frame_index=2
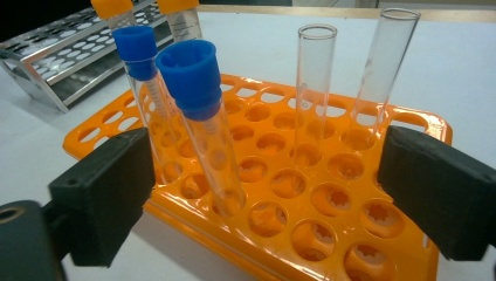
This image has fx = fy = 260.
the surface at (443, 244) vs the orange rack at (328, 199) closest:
the surface at (443, 244)
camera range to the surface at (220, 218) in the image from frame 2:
0.123 metres
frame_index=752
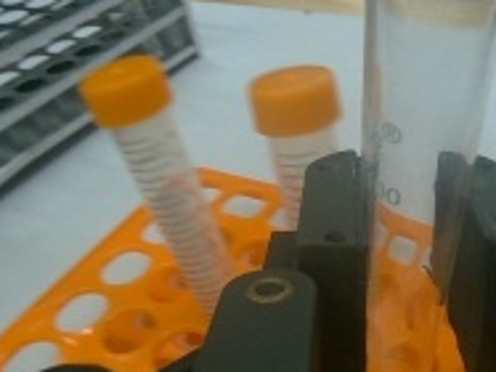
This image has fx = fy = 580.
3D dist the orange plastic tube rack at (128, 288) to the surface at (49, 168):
0.190 metres
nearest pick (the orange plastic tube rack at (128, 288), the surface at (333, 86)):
the surface at (333, 86)
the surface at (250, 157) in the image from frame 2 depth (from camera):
0.147 metres
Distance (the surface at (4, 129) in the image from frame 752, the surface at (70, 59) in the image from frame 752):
0.062 metres
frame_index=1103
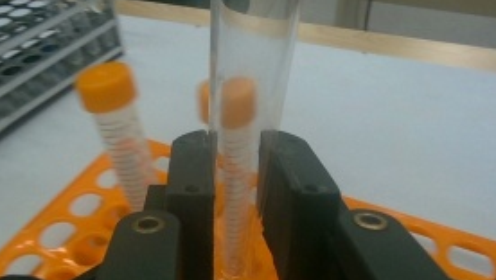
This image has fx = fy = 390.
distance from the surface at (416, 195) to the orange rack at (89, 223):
0.210 metres
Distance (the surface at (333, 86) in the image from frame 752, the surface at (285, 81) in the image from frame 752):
0.011 metres
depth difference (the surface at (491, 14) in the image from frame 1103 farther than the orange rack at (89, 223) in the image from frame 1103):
1.252 metres
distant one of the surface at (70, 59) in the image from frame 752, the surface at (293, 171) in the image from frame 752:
the surface at (70, 59) in the image from frame 752
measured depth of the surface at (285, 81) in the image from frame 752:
0.136 metres
